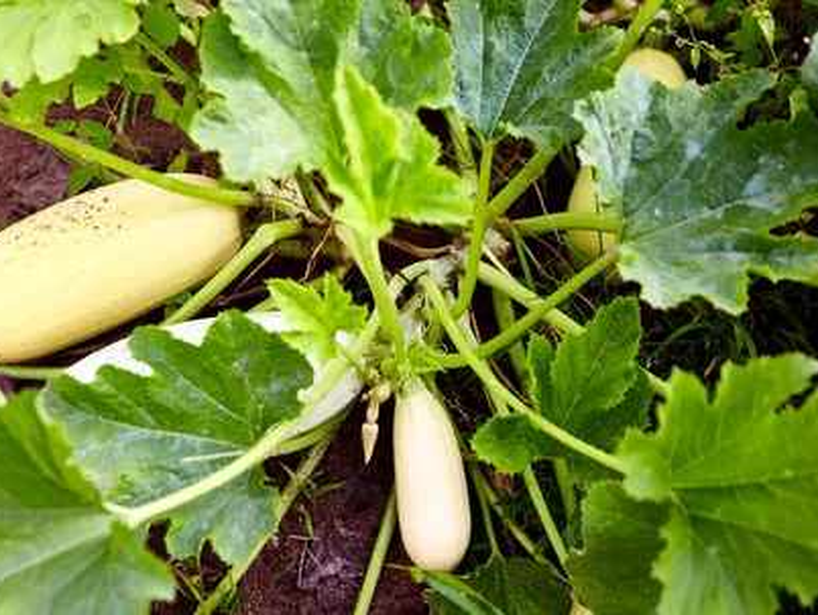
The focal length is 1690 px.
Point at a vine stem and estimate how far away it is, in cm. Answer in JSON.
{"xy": [106, 157], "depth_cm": 128.8}
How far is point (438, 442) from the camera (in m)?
1.342
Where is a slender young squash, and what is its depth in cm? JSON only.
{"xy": [196, 339], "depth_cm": 133.0}
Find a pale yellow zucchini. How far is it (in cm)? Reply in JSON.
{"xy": [86, 267], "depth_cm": 138.2}
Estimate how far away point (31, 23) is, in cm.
115.5
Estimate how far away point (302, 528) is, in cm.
142.8
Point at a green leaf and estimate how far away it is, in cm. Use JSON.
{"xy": [188, 428], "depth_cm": 119.5}
